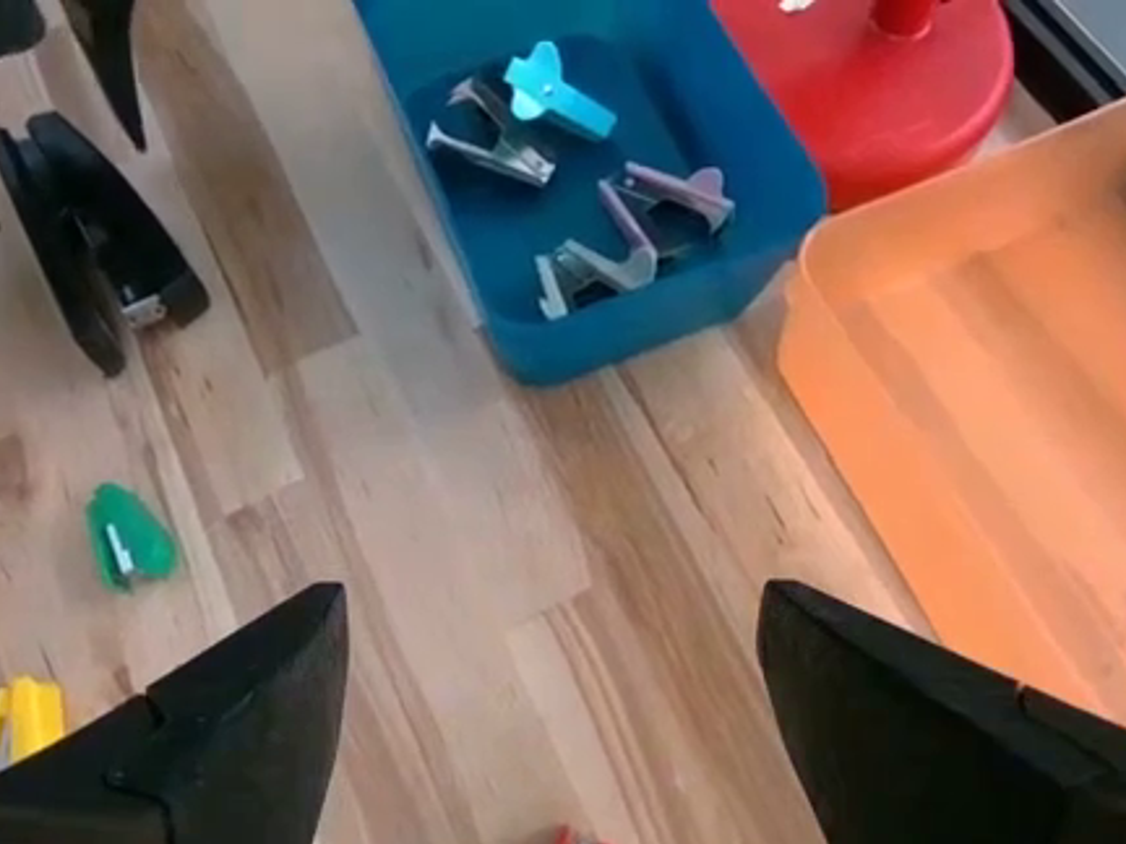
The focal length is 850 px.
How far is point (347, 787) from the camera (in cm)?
29.9
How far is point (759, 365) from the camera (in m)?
0.341
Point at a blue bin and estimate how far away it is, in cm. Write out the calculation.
Location: (655, 61)
Edge pixels: (437, 203), (750, 75)
Size in pixels = sqrt((750 - 437)**2 + (203 - 75)**2) = 338 px
Actual size ~ 13.7 cm
Depth = focal length * actual size / size in pixels = 850 * 13.7 / 338 = 34.5 cm
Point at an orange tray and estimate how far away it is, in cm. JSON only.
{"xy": [1041, 355], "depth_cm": 33.3}
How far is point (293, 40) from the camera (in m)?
0.413
